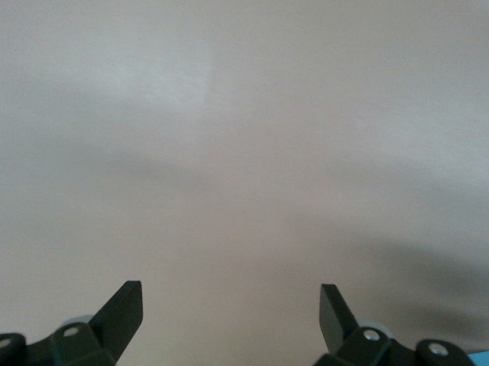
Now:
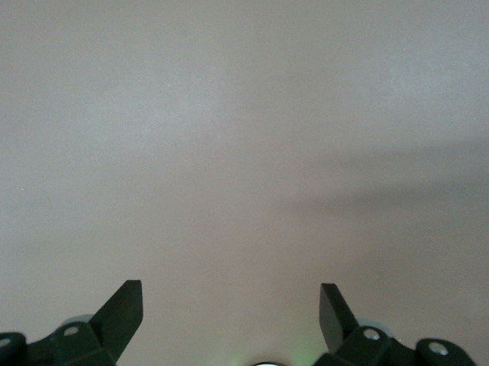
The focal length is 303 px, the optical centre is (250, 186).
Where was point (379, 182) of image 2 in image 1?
[273, 280]
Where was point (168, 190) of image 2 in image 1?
[32, 190]
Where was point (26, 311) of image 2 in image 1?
out of view
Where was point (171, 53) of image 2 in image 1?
[78, 32]
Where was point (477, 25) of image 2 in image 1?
[460, 141]
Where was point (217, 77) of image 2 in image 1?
[124, 82]
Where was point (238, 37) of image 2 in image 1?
[161, 43]
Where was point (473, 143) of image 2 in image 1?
[402, 281]
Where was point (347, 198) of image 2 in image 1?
[230, 282]
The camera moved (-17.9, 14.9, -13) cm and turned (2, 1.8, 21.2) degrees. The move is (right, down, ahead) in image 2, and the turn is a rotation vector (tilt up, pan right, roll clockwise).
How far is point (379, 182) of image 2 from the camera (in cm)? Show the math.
Match in image 1: (273, 280)
Lens distortion: small
Without the rotation = (273, 280) rotated by (-2, -1.8, -21.2) degrees = (298, 278)
Disparity in y = 278 - 182 = 96 px
Pixels from centre = 278 - 186 = 92 px
Depth = (focal length * move down - pixels from centre * move ahead) / disparity = (303 * 14.9 - 92 * (-13)) / 96 = (4514.7 - (-1196)) / 96 = 5710.7 / 96 = 59.5 cm
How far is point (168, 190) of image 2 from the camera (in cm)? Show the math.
Match in image 1: (32, 190)
Lens distortion: small
Without the rotation = (32, 190) rotated by (-2, -1.8, -21.2) degrees = (35, 283)
Disparity in x = 35 - 168 = -133 px
Pixels from centre = 35 - 250 = -215 px
Depth = (focal length * move right - pixels from centre * move ahead) / disparity = (303 * (-17.9) - (-215) * (-13)) / (-133) = (-5423.7 - 2795) / (-133) = -8218.7 / (-133) = 61.8 cm
